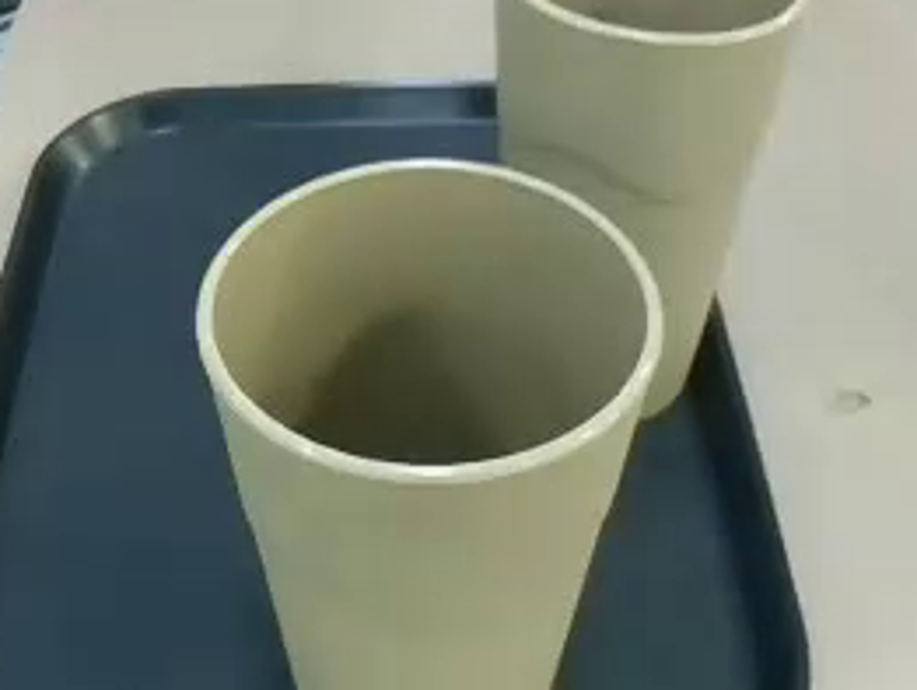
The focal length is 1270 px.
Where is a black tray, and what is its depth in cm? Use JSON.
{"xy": [96, 600], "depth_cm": 37.6}
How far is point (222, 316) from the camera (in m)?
0.24
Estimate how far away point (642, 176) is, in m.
0.33
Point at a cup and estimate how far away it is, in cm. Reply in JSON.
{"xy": [666, 71], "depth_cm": 30.2}
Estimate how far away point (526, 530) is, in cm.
22.4
